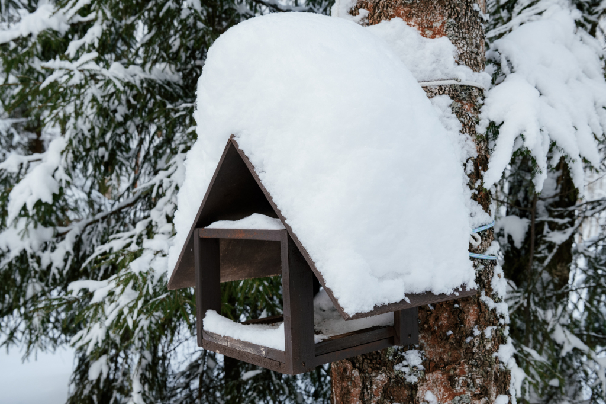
- Give me the width of the vertical wooden post at (297, 308), please. Measure in cm. Tell me briefly.
- Around 3.3 centimetres across.
- How long does the vertical wooden post at (297, 308) measure from end to end, in cm? Tell me briefly.
- Roughly 16.4 centimetres.
- What's the depth to the vertical wooden post at (297, 308), in cm? Tell me briefly.
- Around 68.2 centimetres.
